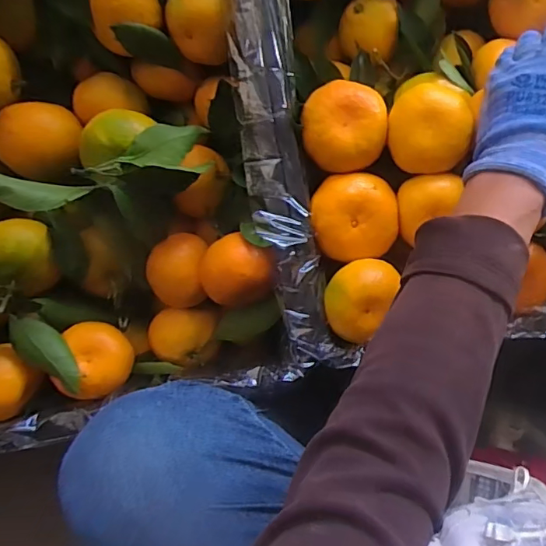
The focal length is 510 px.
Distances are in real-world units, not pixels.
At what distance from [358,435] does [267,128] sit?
0.255 meters

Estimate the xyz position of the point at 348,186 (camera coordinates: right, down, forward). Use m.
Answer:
(0.062, -0.070, 0.416)

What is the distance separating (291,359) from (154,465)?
0.146 metres

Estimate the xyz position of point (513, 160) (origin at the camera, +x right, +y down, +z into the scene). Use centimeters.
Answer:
(16.5, -7.7, 33.7)

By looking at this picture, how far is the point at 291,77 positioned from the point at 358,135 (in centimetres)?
7.7

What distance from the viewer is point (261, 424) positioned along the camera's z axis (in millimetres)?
390

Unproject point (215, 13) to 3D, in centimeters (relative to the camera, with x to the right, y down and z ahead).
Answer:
(-4.5, -20.8, 43.0)

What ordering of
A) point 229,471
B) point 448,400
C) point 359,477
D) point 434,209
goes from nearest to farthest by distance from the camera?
point 359,477 < point 448,400 < point 229,471 < point 434,209

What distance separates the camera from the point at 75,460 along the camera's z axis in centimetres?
35.5

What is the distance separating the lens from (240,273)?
430mm

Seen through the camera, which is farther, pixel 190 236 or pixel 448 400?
pixel 190 236

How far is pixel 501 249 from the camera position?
312 millimetres

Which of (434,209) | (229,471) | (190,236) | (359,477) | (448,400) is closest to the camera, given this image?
(359,477)

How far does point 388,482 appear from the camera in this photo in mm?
255

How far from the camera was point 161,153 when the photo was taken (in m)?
0.427

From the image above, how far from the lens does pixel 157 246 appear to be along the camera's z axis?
0.473 metres

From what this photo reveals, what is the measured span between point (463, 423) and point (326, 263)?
18.2cm

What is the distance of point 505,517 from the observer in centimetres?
25.1

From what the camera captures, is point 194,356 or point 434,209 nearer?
point 434,209

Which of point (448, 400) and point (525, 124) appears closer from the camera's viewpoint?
point (448, 400)

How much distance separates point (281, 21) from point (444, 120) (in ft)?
0.497

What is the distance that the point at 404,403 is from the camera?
0.279m

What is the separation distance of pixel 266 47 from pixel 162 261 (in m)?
0.200
